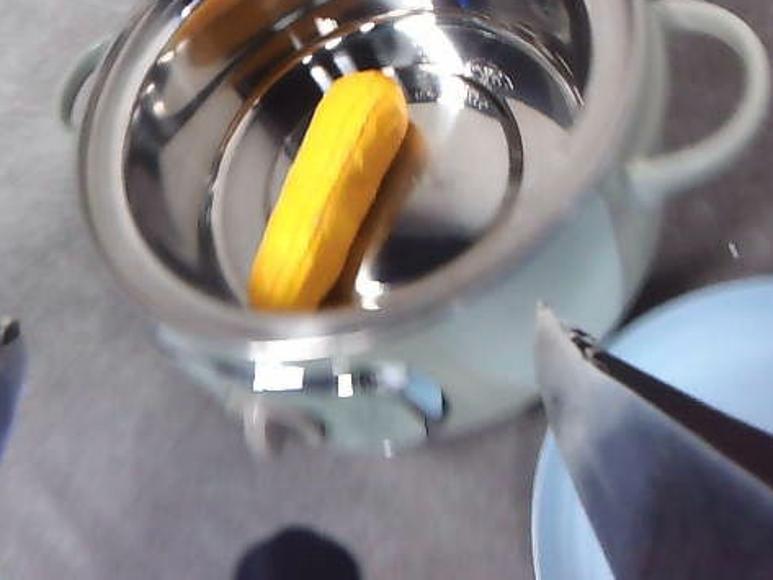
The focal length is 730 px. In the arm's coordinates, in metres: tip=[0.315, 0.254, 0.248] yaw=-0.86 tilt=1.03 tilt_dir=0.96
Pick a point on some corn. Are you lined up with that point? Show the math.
Corn: pixel (358, 126)
Going straight down, the gripper lands at: (484, 556)
Gap right in the picture: about -0.017 m
Gap up in the picture: about 0.163 m
Picture right, in the arm's axes = (cos(yaw), sin(yaw)) = (cos(-0.86), sin(-0.86)) = (0.652, -0.758)
Picture up, in the arm's axes = (-sin(yaw), cos(yaw)) = (0.758, 0.652)
Move = gap right * picture right + gap up * picture up = -0.017 * (0.652, -0.758) + 0.163 * (0.758, 0.652) = (0.112, 0.119) m
New position = tip + move = (0.315, 0.254) + (0.112, 0.119) = (0.427, 0.373) m
Distance to move = sqrt(0.112^2 + 0.119^2) = 0.163 m
Lined up (within 0.02 m)? 0.163 >= 0.02, so no
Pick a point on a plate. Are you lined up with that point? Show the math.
Plate: pixel (724, 332)
Going straight down, the gripper lands at: (484, 556)
Gap right in the picture: about 0.112 m
Gap up in the picture: about 0.075 m
Picture right, in the arm's axes = (cos(yaw), sin(yaw)) = (cos(-0.86), sin(-0.86)) = (0.652, -0.758)
Picture up, in the arm's axes = (-sin(yaw), cos(yaw)) = (0.758, 0.652)
Move = gap right * picture right + gap up * picture up = 0.112 * (0.652, -0.758) + 0.075 * (0.758, 0.652) = (0.130, -0.036) m
New position = tip + move = (0.315, 0.254) + (0.130, -0.036) = (0.445, 0.218) m
Distance to move = sqrt(0.130^2 + (-0.036)^2) = 0.135 m
Lined up (within 0.02 m)? 0.135 >= 0.02, so no
